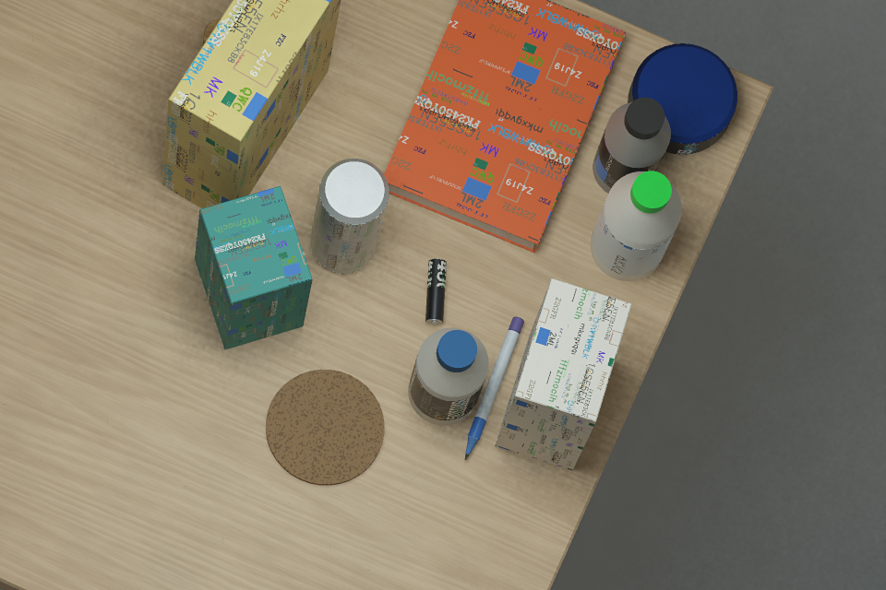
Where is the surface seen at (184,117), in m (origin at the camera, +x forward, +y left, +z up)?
(2.990, 0.193, 0.133)

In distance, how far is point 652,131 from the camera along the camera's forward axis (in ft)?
10.106

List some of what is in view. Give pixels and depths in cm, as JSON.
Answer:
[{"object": "bottle", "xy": [631, 142], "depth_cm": 309.9}]

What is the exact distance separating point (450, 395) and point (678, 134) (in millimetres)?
304

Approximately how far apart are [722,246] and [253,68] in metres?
1.256

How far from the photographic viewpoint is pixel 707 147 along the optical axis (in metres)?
3.206

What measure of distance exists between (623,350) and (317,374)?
24.3 cm

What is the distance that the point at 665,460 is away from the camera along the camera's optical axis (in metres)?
4.085

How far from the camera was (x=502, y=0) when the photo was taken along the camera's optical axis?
10.537 ft

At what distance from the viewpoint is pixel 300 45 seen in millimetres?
2993

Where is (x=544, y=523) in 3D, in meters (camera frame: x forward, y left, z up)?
(3.112, -0.079, -0.178)

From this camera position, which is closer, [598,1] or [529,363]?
[529,363]

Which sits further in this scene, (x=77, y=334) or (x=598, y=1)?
(x=598, y=1)

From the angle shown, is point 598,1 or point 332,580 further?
point 598,1

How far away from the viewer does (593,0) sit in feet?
13.863

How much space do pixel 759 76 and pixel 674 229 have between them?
1.155 meters

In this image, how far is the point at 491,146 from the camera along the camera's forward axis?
10.416 feet

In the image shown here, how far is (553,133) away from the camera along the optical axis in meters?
3.183
